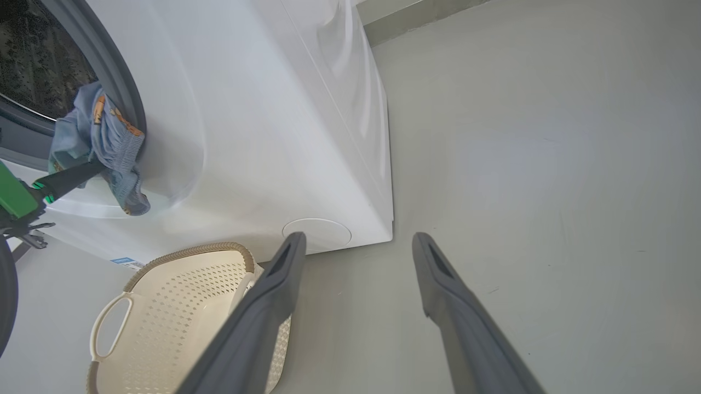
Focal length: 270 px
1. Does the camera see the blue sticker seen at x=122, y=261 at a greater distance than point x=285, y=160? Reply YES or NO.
YES
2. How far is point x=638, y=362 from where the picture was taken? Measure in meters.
Roughly 0.254 meters
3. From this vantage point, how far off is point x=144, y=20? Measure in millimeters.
Roughly 189 millimeters
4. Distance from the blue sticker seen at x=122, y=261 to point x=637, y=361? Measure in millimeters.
Roughly 793 millimeters
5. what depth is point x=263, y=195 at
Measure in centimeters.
Roughly 34.3 centimeters
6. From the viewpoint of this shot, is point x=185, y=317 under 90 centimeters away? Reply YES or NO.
YES
